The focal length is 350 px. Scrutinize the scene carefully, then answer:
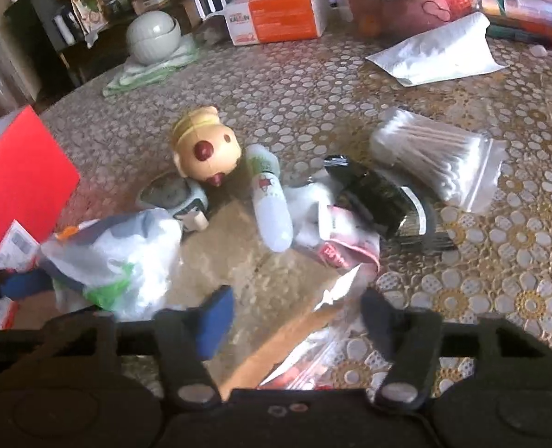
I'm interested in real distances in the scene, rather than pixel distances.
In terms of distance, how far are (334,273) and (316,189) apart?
0.066 meters

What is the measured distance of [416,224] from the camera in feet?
0.567

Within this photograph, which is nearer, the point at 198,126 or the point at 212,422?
the point at 212,422

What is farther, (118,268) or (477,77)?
(477,77)

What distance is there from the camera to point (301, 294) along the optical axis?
156mm

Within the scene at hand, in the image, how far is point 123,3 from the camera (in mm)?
1818

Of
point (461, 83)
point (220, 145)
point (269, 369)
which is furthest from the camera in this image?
point (461, 83)

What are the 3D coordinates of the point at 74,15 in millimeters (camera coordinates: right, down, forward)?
(-1404, -1394, 1742)

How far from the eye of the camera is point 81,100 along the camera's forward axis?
0.530m

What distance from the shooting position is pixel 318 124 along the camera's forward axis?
0.293 m

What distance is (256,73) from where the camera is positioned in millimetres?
387

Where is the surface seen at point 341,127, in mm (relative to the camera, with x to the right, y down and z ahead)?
(55, -82, 282)

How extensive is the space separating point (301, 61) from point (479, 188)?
0.894ft

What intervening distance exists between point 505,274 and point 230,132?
202 mm

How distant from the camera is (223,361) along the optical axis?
0.482ft

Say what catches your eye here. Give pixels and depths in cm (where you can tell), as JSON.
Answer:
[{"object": "black wrapper", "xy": [381, 198], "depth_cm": 18.1}, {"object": "clear plastic sleeve", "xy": [308, 355]}]

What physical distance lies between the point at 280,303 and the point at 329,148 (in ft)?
0.507

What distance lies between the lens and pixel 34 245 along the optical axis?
283 millimetres
